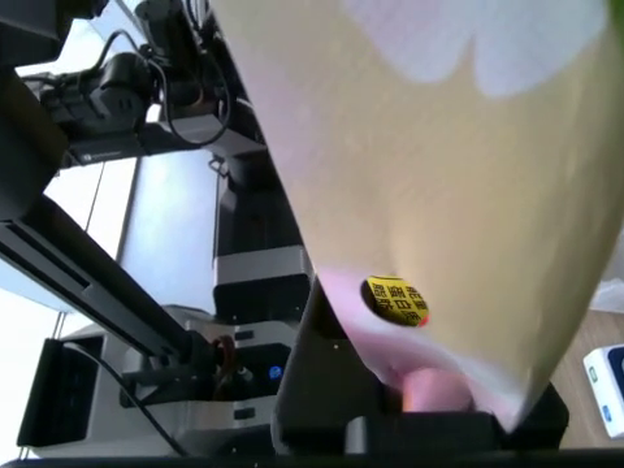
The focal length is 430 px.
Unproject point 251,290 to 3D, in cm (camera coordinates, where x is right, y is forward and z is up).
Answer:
(-9.1, 67.3, -8.8)

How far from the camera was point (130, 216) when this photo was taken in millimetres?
2640

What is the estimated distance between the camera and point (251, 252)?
0.702 metres

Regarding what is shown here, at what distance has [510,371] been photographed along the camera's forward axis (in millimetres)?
59

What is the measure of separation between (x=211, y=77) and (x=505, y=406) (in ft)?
1.989

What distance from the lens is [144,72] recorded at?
581 millimetres

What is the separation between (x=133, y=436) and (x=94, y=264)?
31.0 centimetres

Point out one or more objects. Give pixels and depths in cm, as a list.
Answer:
- packet [456, 155]: 4.4 cm

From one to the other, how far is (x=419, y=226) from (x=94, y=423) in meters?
0.618

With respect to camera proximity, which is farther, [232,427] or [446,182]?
[232,427]

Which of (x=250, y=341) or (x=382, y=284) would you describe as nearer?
(x=382, y=284)

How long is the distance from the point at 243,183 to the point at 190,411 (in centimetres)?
37.0

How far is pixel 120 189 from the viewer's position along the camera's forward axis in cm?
280.6

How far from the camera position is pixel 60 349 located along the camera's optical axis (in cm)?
59.4

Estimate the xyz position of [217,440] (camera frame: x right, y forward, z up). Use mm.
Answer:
(-121, 566, -270)

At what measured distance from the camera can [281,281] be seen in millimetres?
665

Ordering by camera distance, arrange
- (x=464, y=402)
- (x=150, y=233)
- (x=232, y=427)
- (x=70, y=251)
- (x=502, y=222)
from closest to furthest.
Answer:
(x=502, y=222)
(x=464, y=402)
(x=70, y=251)
(x=232, y=427)
(x=150, y=233)

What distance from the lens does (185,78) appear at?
1.927 feet
